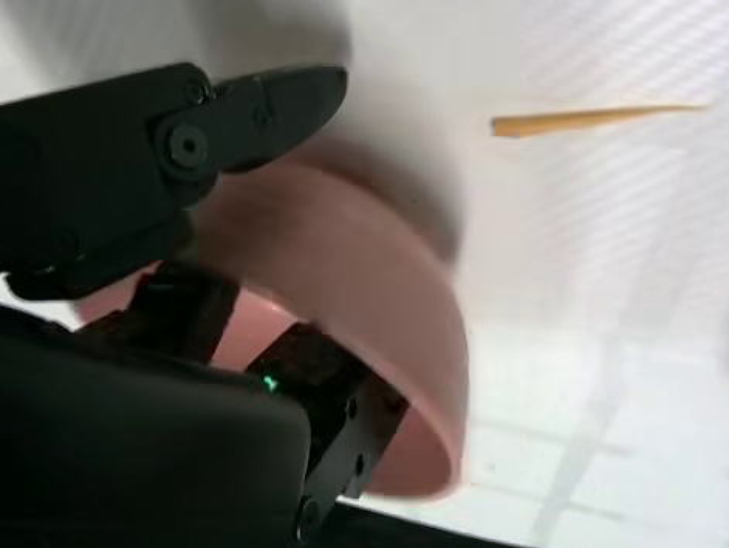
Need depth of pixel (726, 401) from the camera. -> 0.221 metres from the camera.
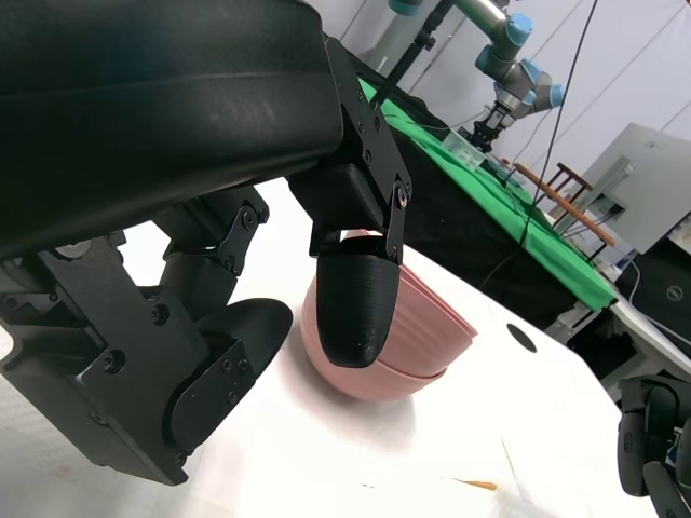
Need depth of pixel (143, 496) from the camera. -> 0.180 metres from the camera.
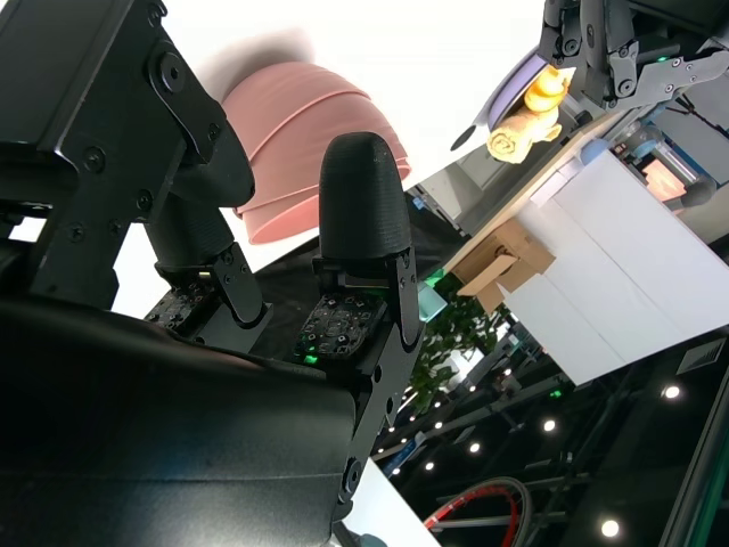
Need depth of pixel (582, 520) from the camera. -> 3.578 metres from the camera.
